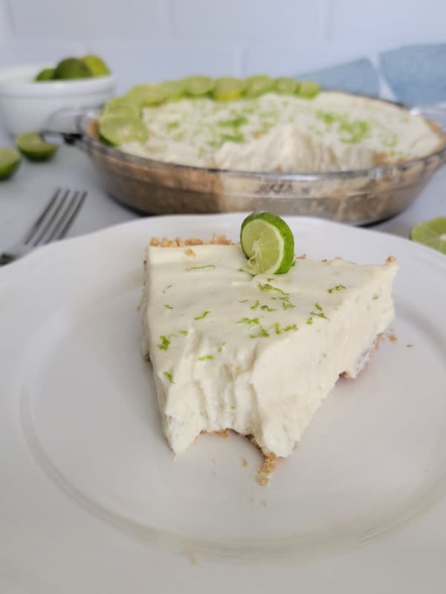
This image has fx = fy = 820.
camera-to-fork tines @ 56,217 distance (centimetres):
47.5
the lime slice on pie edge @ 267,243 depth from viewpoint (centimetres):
35.9
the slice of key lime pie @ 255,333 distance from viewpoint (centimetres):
32.5
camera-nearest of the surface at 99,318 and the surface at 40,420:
surface at 40,420
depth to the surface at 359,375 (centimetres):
36.1
